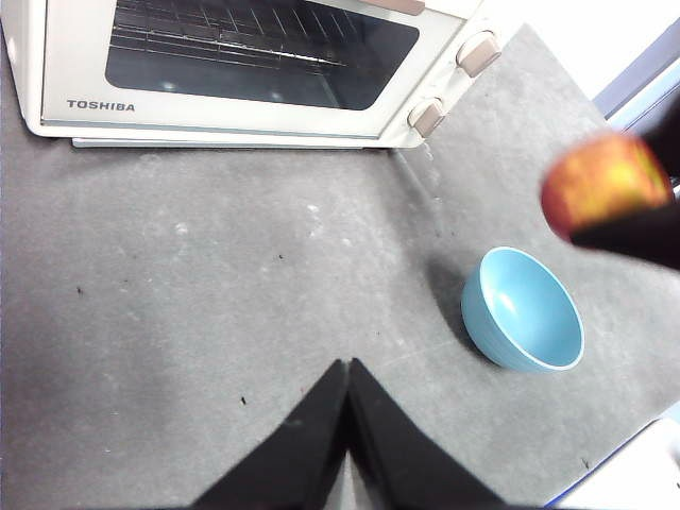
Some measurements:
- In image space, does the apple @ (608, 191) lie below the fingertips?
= no
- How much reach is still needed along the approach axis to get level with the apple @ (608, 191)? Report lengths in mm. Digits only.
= 97
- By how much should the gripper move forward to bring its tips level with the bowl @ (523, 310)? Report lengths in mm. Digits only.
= 334
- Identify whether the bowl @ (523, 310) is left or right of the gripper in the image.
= right
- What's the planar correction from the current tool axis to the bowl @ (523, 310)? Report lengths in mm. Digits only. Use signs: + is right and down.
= (176, 153)
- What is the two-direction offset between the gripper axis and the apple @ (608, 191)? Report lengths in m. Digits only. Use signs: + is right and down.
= (0.109, -0.024)
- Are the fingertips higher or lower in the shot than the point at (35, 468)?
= higher
